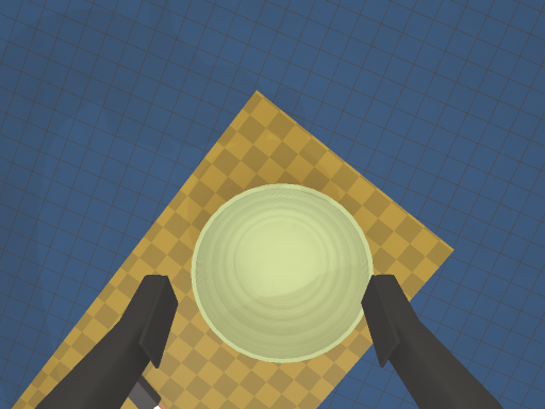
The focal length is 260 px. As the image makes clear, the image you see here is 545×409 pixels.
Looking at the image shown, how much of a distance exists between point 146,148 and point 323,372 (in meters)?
0.241

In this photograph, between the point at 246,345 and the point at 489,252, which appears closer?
the point at 246,345

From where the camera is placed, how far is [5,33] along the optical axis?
0.211 m

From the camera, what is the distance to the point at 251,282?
0.701 ft

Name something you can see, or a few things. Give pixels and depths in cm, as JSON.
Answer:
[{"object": "plug", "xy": [145, 395], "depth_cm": 21.8}, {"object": "bowl", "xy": [281, 273], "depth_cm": 21.2}]

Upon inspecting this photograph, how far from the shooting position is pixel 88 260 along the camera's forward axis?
220mm

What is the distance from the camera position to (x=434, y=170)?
209 millimetres

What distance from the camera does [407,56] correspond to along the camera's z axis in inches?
8.04

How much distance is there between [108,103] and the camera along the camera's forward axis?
0.697ft

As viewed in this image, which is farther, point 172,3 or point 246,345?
point 172,3

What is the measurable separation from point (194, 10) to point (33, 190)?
0.201m

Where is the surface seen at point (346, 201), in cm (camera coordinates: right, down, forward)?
(6.1, -0.2, 21.2)

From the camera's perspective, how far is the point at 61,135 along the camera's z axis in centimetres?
21.5

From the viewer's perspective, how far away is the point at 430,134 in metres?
0.207

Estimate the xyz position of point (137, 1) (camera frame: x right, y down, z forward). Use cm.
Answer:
(-10.8, -16.3, 20.7)

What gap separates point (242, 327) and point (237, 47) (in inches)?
8.68

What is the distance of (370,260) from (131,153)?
0.673 ft
